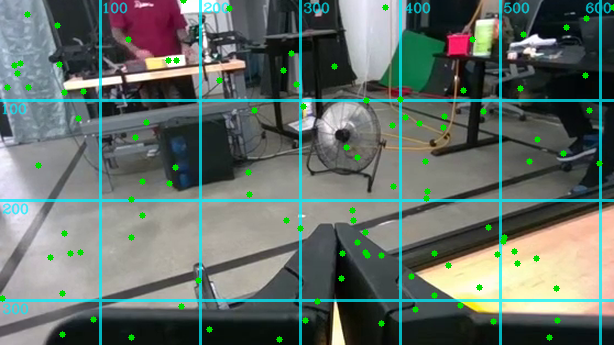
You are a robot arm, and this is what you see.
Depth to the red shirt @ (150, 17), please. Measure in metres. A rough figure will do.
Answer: 2.5
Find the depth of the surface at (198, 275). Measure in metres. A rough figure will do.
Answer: 0.3
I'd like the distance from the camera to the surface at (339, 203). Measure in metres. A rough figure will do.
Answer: 2.2
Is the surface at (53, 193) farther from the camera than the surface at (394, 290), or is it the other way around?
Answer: surface at (53, 193)
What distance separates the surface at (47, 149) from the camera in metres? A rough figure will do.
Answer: 3.6
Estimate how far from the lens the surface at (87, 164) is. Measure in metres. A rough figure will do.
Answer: 3.2
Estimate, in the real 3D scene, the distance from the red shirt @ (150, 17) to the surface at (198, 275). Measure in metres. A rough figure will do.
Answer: 2.7
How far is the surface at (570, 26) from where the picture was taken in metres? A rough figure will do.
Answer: 3.3
